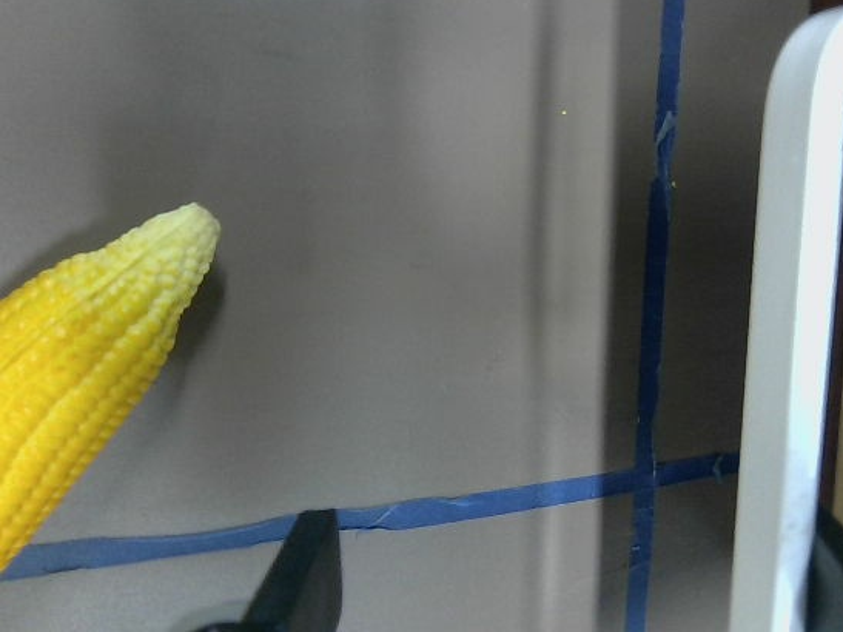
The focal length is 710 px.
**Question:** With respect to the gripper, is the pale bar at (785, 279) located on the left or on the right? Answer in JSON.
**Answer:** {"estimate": "right"}

